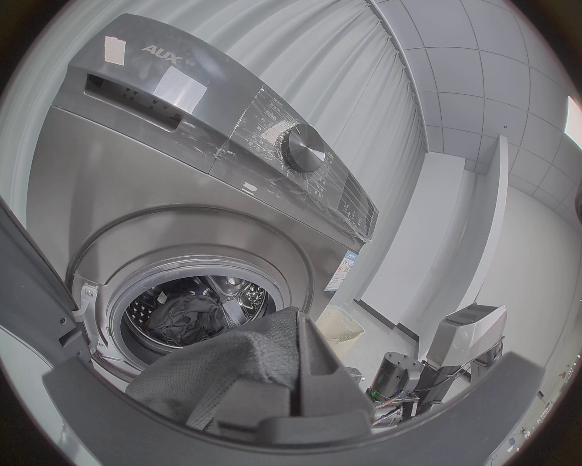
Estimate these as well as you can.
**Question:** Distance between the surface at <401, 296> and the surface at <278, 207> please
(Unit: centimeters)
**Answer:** 248.3 cm.

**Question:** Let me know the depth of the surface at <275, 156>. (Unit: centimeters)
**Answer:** 16.7 cm.

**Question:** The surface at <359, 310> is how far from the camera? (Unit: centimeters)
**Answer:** 203.1 cm.

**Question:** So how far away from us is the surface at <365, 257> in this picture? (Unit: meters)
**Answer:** 1.720 m.

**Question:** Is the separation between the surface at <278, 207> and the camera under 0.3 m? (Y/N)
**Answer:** Y.

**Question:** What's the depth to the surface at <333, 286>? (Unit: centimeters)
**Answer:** 37.8 cm.

